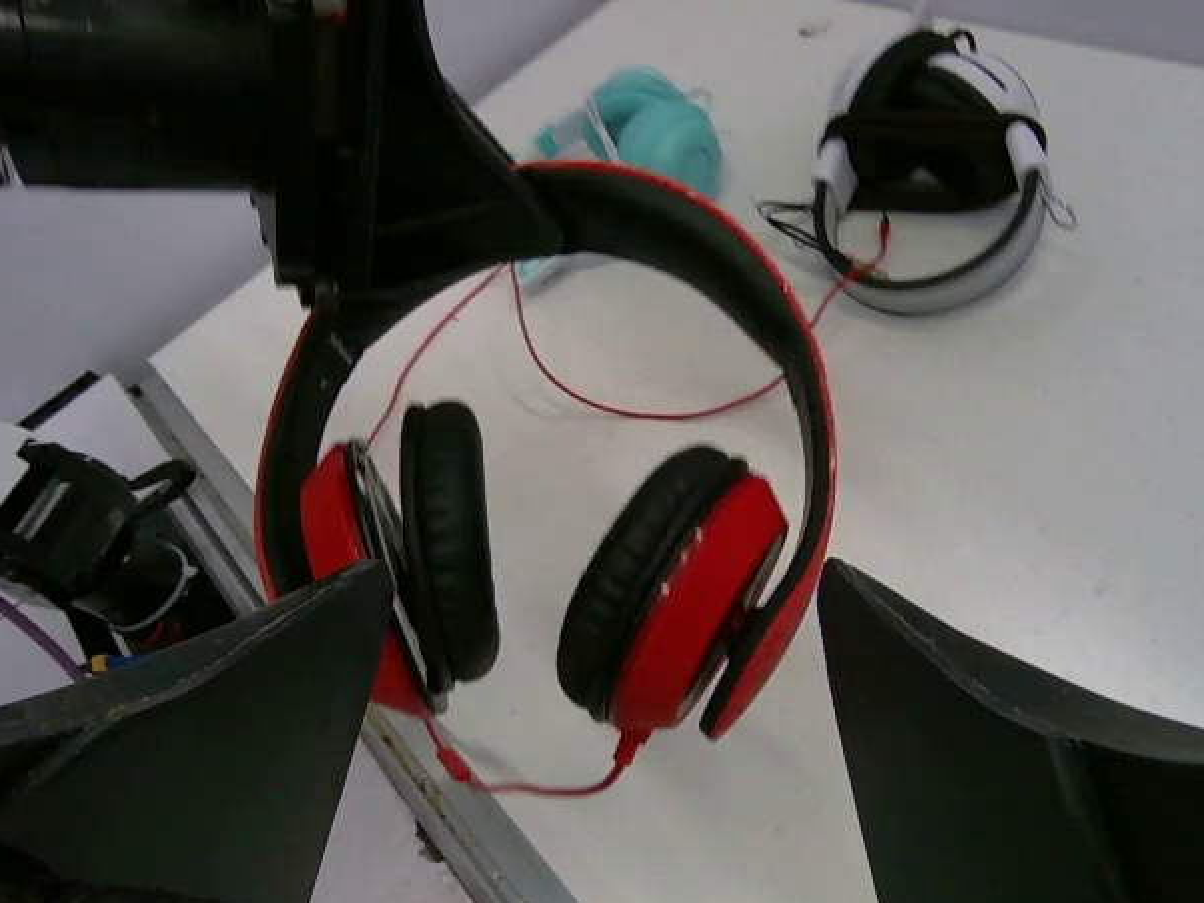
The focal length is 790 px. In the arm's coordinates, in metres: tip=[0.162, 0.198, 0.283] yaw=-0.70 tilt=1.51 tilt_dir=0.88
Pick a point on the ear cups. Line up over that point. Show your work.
Ear cups: pixel (685, 580)
Spot straight below the gripper: (777, 856)
Offset right in the image ≈ 0.006 m (measured parallel to the ground, though from here the point appears left of the landing spot)
Offset up in the image ≈ 0.027 m
Image right, in the arm's axes = (cos(yaw), sin(yaw)) = (cos(-0.70), sin(-0.70)) = (0.765, -0.644)
Image up, in the arm's axes = (-sin(yaw), cos(yaw)) = (0.644, 0.765)
Move = offset right × image right + offset up × image up = 0.006 × (0.765, -0.644) + 0.027 × (0.644, 0.765) = (0.022, 0.017) m
New position = tip + move = (0.162, 0.198) + (0.022, 0.017) = (0.184, 0.215) m
Distance to move = √(0.022² + 0.017²) = 0.028 m
Lined up already (within 0.02 m)? 0.028 ≥ 0.02, so no
